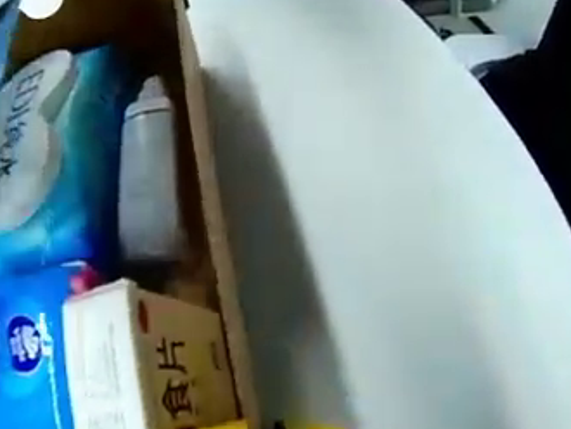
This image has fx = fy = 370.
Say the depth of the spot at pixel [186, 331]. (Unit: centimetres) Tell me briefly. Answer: I'd say 12.0 cm.
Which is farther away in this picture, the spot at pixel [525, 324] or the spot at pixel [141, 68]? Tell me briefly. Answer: I think the spot at pixel [141, 68].
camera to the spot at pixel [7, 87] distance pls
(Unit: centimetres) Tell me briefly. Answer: Estimated at 15.9 cm.
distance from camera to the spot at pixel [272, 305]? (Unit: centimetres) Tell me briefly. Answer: Looks like 16.2 cm.
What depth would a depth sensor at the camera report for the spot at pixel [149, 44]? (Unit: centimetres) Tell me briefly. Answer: 20.4 cm.
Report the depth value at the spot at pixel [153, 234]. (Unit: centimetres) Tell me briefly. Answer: Around 14.9 cm.
